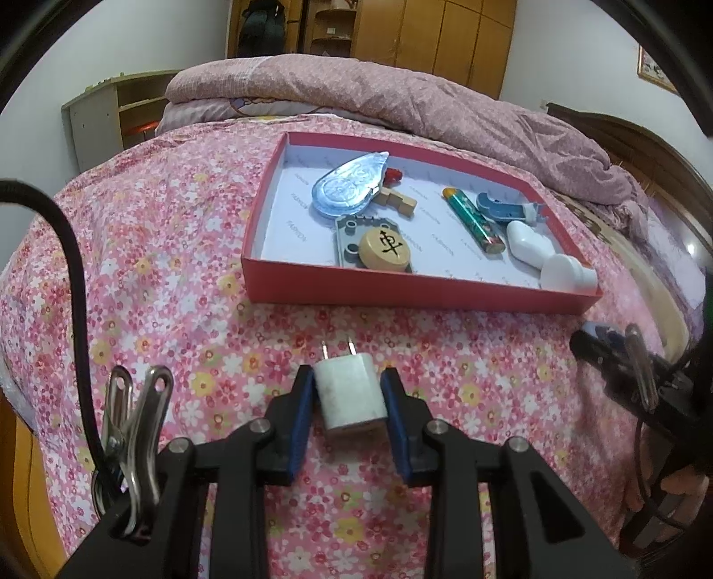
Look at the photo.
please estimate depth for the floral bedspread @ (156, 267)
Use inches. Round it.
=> Close to 6 in.
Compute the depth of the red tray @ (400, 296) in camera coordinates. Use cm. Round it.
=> About 14 cm.
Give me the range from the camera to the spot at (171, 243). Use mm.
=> The depth is 158 mm.
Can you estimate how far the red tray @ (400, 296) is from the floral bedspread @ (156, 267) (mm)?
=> Around 153 mm, point to point.
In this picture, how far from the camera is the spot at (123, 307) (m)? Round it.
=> It's 0.12 m away.
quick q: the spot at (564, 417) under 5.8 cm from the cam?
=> no
